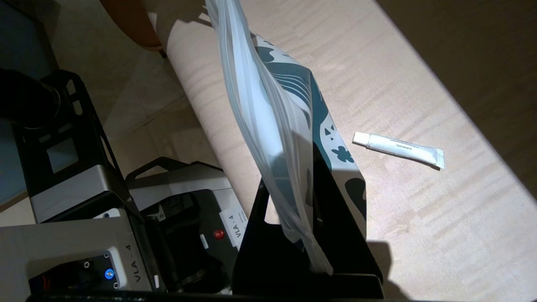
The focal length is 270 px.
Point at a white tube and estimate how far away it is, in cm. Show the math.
Position in the image: (398, 149)
Edge pixels: (354, 134), (443, 159)
Size in pixels = sqrt((443 - 354)**2 + (159 - 134)**2) = 92 px
Physical size ~ 7.5 cm
Distance = focal length * physical size / size in pixels = 270 * 7.5 / 92 = 22.0 cm
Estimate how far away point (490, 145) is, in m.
0.225
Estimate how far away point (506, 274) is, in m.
0.205
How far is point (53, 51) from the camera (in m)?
1.363
